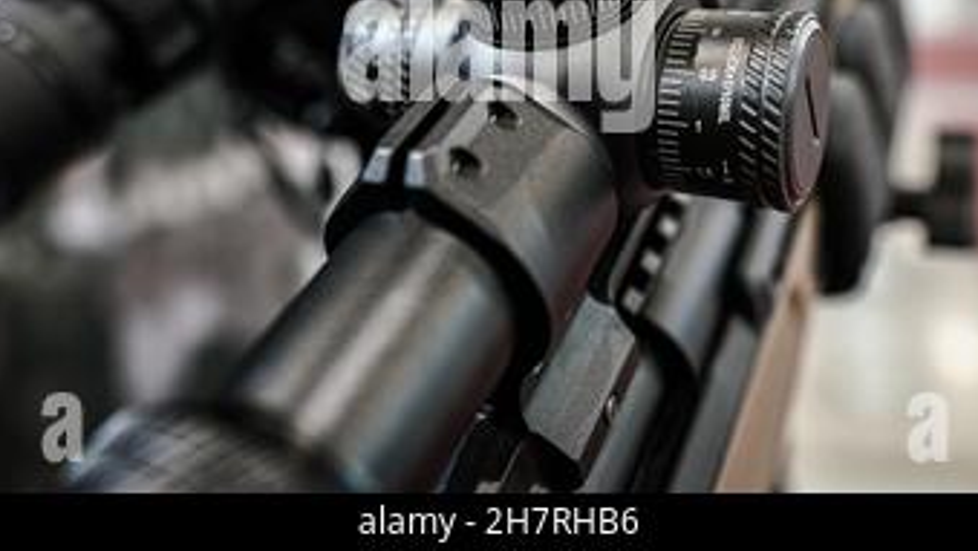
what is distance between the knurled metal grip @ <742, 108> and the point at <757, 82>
0.5 centimetres.
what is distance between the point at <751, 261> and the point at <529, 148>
12.3 centimetres.
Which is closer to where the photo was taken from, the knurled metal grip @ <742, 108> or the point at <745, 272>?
The knurled metal grip @ <742, 108>.
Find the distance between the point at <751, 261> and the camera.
38.7 centimetres.
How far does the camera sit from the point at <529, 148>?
28.0 centimetres.
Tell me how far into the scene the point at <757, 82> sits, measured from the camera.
28.9 centimetres.
